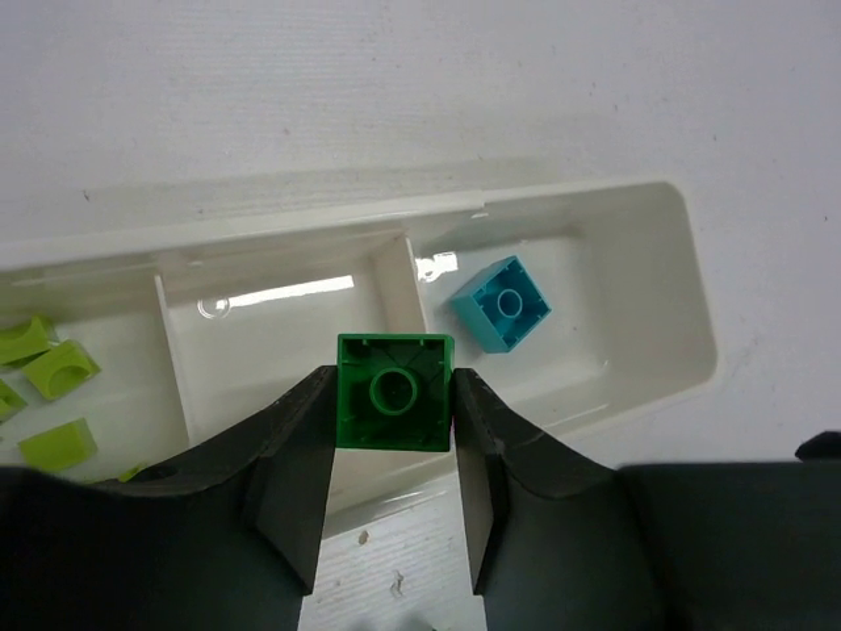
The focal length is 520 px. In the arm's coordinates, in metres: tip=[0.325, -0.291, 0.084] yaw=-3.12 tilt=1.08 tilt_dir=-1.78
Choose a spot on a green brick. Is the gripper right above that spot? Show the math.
Green brick: pixel (396, 375)
Where the gripper would land: (403, 378)
Offset right in the image ≈ -0.002 m
Offset up in the image ≈ 0.001 m
Image right, in the arm's axes = (cos(yaw), sin(yaw)) = (cos(-3.12), sin(-3.12)) = (-1.000, -0.022)
Image up, in the arm's axes = (-sin(yaw), cos(yaw)) = (0.022, -1.000)
Move = offset right × image right + offset up × image up = -0.002 × (-1.000, -0.022) + 0.001 × (0.022, -1.000) = (0.002, -0.001) m
Goal = tip + move = (0.325, -0.291) + (0.002, -0.001) = (0.327, -0.292) m
Distance to move = √(0.002² + (-0.001)²) = 0.002 m
Lined up (within 0.02 m)? 0.002 < 0.02, so yes
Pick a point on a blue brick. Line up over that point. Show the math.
Blue brick: pixel (501, 305)
Where the gripper would land: (403, 378)
Offset right in the image ≈ 0.070 m
Offset up in the image ≈ 0.036 m
Image right, in the arm's axes = (cos(yaw), sin(yaw)) = (cos(-3.12), sin(-3.12)) = (-1.000, -0.022)
Image up, in the arm's axes = (-sin(yaw), cos(yaw)) = (0.022, -1.000)
Move = offset right × image right + offset up × image up = 0.070 × (-1.000, -0.022) + 0.036 × (0.022, -1.000) = (-0.069, -0.038) m
Goal = tip + move = (0.325, -0.291) + (-0.069, -0.038) = (0.256, -0.329) m
Distance to move = √((-0.069)² + (-0.038)²) = 0.079 m
Lined up before the move (within 0.02 m)? 0.079 ≥ 0.02, so no
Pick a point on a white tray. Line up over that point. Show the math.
White tray: pixel (203, 318)
Where the gripper would land: (403, 378)
Offset right in the image ≈ -0.055 m
Offset up in the image ≈ 0.024 m
Image right, in the arm's axes = (cos(yaw), sin(yaw)) = (cos(-3.12), sin(-3.12)) = (-1.000, -0.022)
Image up, in the arm's axes = (-sin(yaw), cos(yaw)) = (0.022, -1.000)
Move = offset right × image right + offset up × image up = -0.055 × (-1.000, -0.022) + 0.024 × (0.022, -1.000) = (0.056, -0.023) m
Goal = tip + move = (0.325, -0.291) + (0.056, -0.023) = (0.381, -0.314) m
Distance to move = √(0.056² + (-0.023)²) = 0.061 m
Lined up before the move (within 0.02 m)? 0.061 ≥ 0.02, so no
